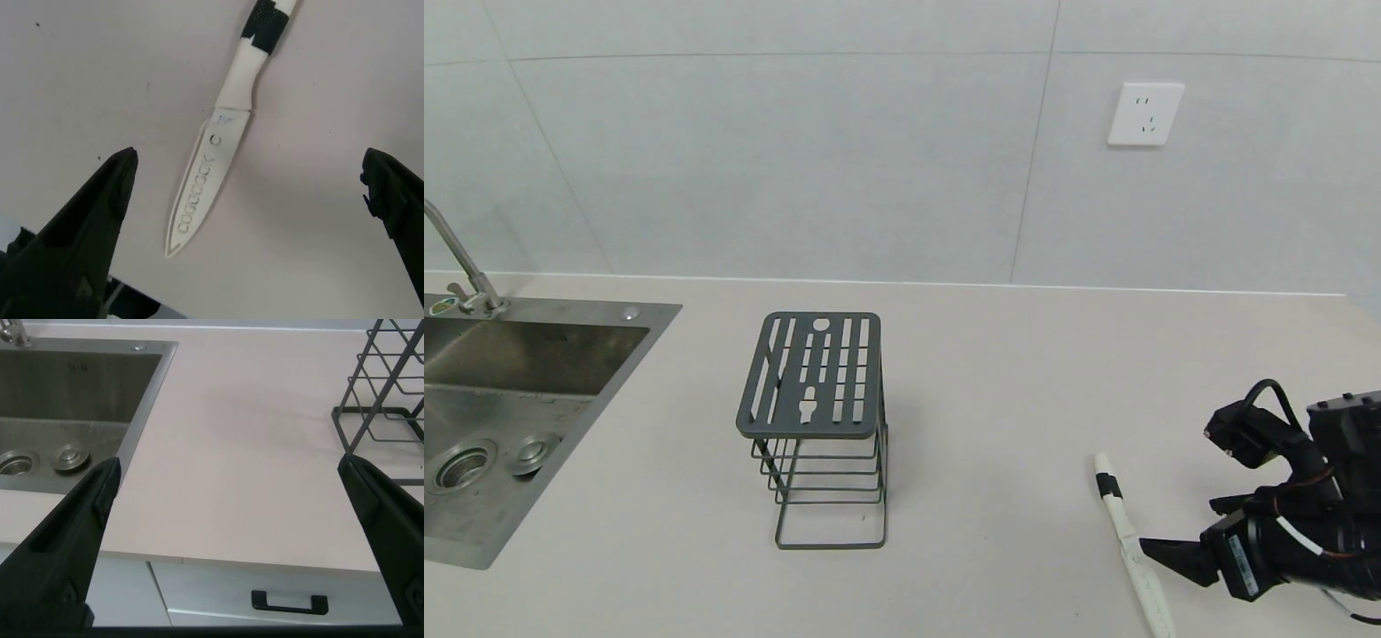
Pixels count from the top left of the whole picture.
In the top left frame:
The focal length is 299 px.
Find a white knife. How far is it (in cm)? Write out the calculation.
Pixel: (207, 178)
Edges: (208, 118), (243, 133)
Apparent size = sqrt((243 - 208)^2 + (133 - 118)^2) = 38 px
Real size ≈ 2.5 cm
Distance = focal length * real size / apparent size = 299 * 2.5 / 38 = 19.7 cm
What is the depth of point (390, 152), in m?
0.19
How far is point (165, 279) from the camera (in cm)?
21.9
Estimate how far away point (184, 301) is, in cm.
21.9
